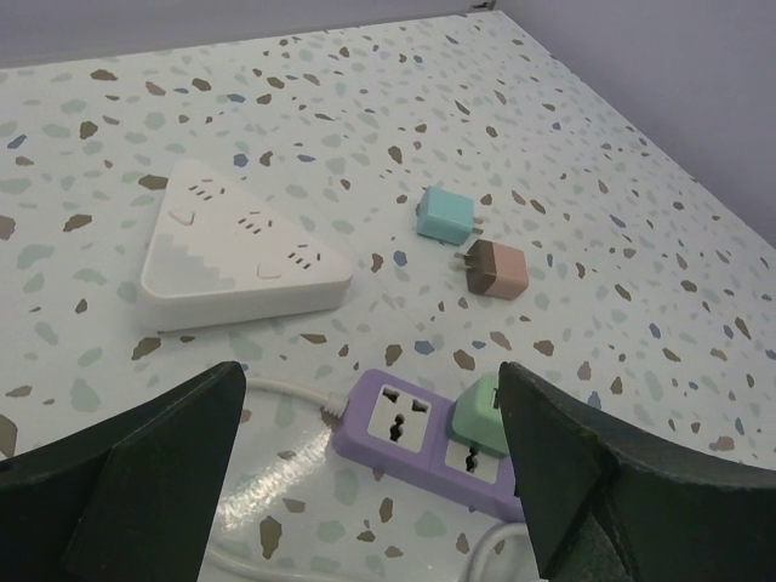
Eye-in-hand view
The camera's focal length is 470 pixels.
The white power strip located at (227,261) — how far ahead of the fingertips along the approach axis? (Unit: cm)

Roughly 12.8 cm.

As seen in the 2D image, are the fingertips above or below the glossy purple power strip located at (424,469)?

In the 2D image, the fingertips are above the glossy purple power strip located at (424,469).

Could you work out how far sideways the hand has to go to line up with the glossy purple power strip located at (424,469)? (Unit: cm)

Probably 2.5 cm to the right.

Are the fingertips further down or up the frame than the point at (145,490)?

In the frame, the fingertips appear further up.

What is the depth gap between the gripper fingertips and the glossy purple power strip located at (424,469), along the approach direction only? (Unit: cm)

Approx. 2.5 cm.

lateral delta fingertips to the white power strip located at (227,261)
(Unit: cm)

9.4 cm to the left.

